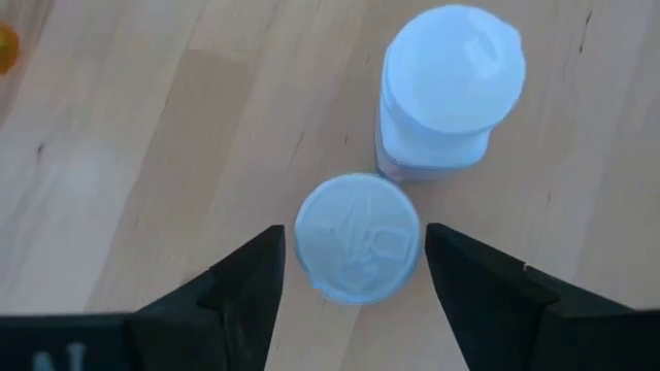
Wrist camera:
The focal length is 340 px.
In this wrist photo, which way must the white bottle @ [446, 87] be shifted sideways to sit at the horizontal centre? Left
If the robot picked up the upright pink-red bottle @ [358, 237] and carried it over to the white bottle @ [446, 87], would it move up or down in the image? Up
Please say whether the upright pink-red bottle @ [358, 237] is narrow enough for gripper fingers that open to 0.08 metres. Write 1 for yes and 0 for no. 1
